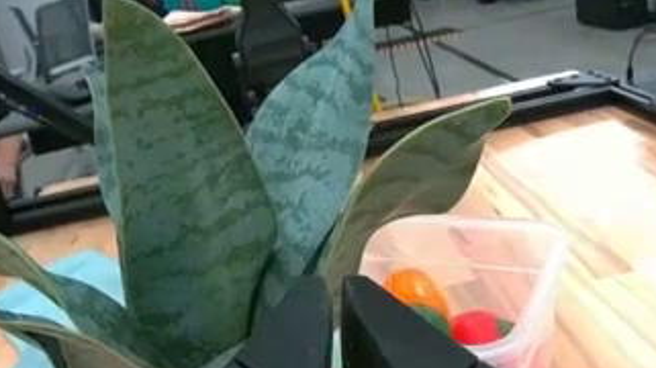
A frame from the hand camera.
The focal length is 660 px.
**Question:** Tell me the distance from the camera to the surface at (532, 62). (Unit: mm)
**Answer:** 3683 mm

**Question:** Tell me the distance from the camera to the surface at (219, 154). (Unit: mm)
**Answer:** 169 mm

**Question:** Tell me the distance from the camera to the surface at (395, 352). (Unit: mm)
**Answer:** 80 mm

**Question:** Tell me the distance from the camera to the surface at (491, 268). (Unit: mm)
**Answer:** 375 mm

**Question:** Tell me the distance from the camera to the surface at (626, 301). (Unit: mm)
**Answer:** 425 mm

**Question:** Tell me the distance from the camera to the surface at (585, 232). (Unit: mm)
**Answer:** 522 mm

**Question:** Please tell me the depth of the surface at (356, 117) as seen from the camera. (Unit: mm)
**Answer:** 213 mm

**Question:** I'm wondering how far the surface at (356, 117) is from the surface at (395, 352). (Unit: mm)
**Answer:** 139 mm

